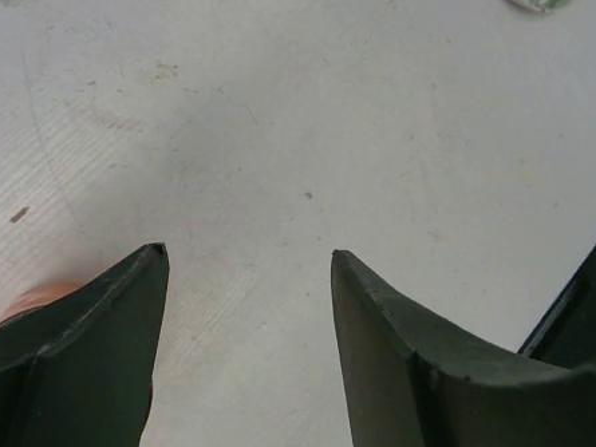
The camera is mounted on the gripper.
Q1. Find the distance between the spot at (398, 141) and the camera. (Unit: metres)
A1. around 0.391 metres

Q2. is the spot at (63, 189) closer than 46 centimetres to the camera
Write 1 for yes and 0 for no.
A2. 1

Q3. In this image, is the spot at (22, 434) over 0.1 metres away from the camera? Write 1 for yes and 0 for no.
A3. 0

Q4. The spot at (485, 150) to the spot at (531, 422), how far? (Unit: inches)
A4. around 15.8 inches

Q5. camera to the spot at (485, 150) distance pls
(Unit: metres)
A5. around 0.421 metres

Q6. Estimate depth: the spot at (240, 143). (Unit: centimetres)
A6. around 34.7 centimetres

